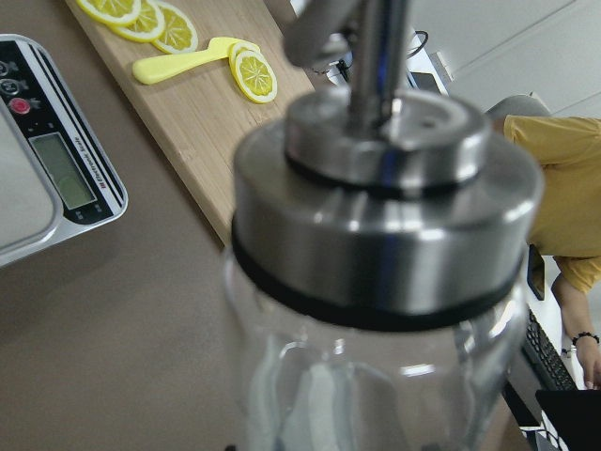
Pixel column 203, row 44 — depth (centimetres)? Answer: approx. 43.2 centimetres
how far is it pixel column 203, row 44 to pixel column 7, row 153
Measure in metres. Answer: approx. 0.232 metres
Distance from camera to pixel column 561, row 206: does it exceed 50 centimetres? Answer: yes
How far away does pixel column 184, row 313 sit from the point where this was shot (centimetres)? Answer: approx. 34.9 centimetres
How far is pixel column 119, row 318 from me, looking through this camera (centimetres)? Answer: approx. 31.4 centimetres
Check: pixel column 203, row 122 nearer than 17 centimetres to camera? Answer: no
